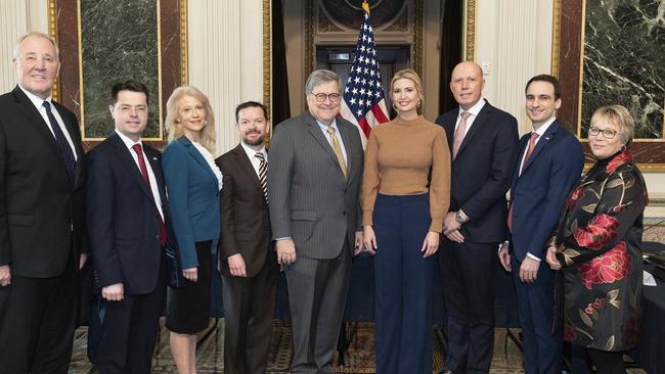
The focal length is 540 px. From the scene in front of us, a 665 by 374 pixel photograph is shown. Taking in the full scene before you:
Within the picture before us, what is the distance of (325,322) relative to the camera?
2.61 metres

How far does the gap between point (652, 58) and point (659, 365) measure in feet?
13.7

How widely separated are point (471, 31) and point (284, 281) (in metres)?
3.60

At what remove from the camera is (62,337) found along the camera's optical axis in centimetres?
229

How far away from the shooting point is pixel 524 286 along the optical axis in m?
2.62

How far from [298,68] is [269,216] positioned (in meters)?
6.33

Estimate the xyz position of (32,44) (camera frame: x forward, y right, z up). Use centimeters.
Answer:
(211, -118, 56)

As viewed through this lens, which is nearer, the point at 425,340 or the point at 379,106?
the point at 425,340

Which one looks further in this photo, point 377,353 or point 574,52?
point 574,52

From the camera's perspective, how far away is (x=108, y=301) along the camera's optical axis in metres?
2.17

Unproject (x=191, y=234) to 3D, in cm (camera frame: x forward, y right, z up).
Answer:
(240, -63, -21)

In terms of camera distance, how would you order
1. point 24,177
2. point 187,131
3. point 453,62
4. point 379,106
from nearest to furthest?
point 24,177, point 187,131, point 379,106, point 453,62

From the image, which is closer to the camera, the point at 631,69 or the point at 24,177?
the point at 24,177

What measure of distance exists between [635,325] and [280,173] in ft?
5.37

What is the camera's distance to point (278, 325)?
4.11m

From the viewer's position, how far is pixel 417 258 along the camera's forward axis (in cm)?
266

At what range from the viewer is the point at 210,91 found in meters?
5.47

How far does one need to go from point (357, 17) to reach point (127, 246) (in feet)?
22.8

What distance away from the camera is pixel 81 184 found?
216cm

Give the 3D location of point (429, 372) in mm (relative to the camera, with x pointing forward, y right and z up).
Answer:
(2729, 492, -944)

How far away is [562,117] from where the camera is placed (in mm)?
5375

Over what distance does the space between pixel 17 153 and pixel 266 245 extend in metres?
1.12

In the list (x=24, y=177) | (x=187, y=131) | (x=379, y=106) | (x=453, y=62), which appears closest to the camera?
(x=24, y=177)
